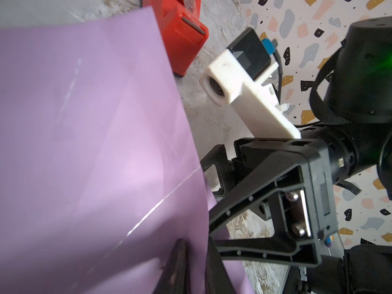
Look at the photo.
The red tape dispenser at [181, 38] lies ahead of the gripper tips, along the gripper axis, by 15.5 centimetres.
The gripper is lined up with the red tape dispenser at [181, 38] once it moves 1.2 centimetres left and 11.4 centimetres up.
